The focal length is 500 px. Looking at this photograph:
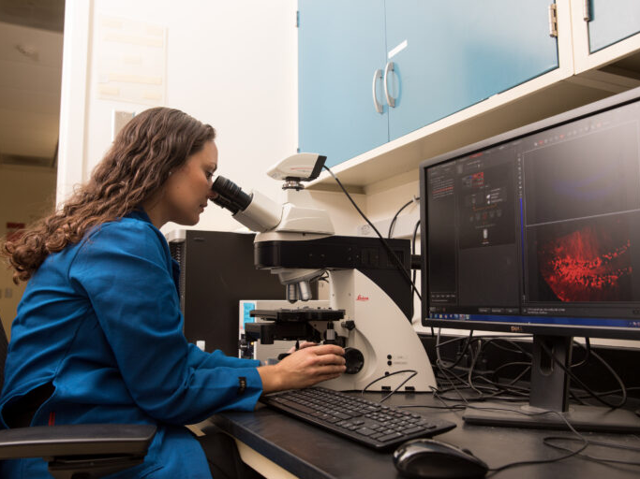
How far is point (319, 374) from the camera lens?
3.12 feet

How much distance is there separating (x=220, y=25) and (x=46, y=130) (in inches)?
133

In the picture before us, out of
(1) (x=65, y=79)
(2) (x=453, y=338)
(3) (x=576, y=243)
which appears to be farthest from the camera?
(1) (x=65, y=79)

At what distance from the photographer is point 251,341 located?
4.58ft

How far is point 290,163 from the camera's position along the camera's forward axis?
3.68 feet

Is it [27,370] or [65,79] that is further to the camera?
[65,79]

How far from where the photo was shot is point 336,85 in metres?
1.78

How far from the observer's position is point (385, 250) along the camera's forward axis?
3.89ft

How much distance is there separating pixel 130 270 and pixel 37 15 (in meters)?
2.63

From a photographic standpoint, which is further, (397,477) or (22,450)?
(22,450)

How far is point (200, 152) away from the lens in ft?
3.62

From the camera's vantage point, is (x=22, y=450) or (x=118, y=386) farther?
(x=118, y=386)

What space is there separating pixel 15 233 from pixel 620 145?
3.60 ft

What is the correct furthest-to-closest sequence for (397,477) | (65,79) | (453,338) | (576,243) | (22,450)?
(65,79) > (453,338) > (576,243) > (22,450) > (397,477)

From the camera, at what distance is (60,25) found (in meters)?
2.82

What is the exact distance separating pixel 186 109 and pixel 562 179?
152cm

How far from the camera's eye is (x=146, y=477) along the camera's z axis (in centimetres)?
72

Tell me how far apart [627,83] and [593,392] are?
623 mm

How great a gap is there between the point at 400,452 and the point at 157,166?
29.6 inches

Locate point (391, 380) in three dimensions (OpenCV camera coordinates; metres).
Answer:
(0.15, 0.30, 1.06)

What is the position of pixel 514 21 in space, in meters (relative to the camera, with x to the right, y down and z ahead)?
(0.41, -0.46, 1.07)

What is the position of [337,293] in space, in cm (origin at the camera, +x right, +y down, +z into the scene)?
(4, 12, 113)

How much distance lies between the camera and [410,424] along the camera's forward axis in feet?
2.19
